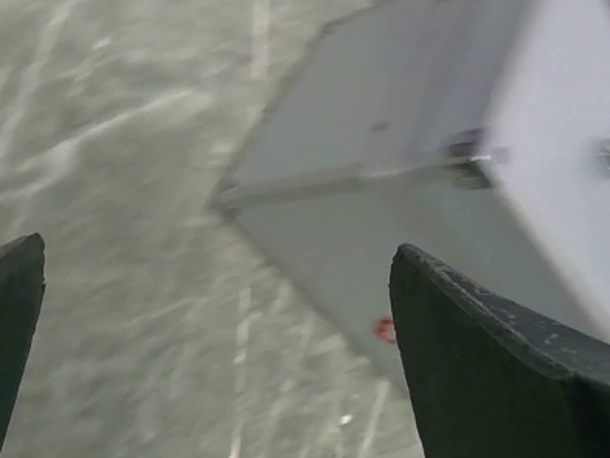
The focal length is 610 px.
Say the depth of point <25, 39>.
Roughly 26.2 cm
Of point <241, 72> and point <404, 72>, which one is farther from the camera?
Point <241, 72>
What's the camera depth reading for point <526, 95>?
Roughly 24.0 cm
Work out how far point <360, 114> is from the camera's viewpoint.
Roughly 28.4 cm
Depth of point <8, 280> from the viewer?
Roughly 12.1 cm
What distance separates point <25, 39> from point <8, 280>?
Roughly 18.4 cm
